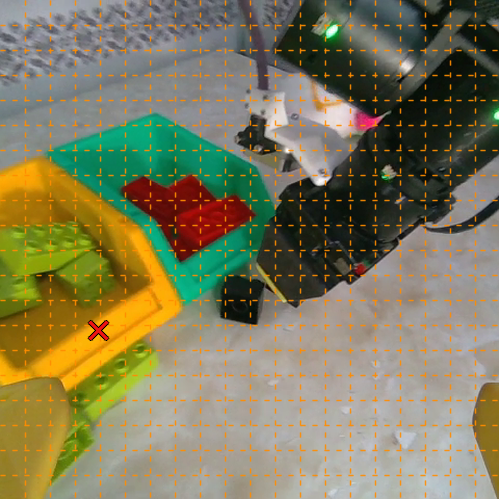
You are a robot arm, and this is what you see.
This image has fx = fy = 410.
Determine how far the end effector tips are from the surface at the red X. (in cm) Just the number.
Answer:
20.7
